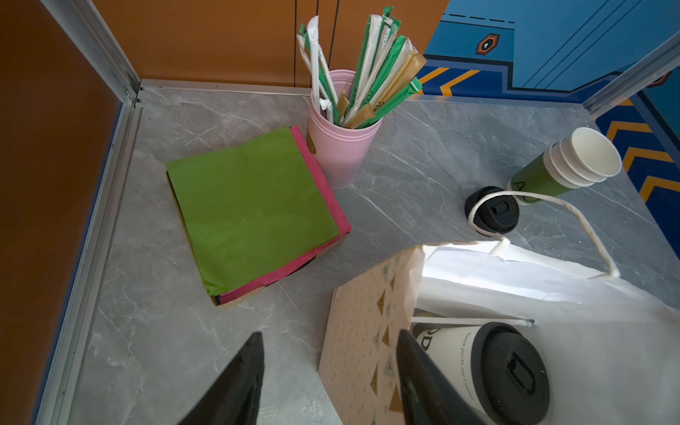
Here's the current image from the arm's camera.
Seen from the camera, of the black lid at [506, 363] and the green napkin at [256, 214] the further one is the green napkin.
For the green napkin at [256, 214], the width is 19.6 centimeters.
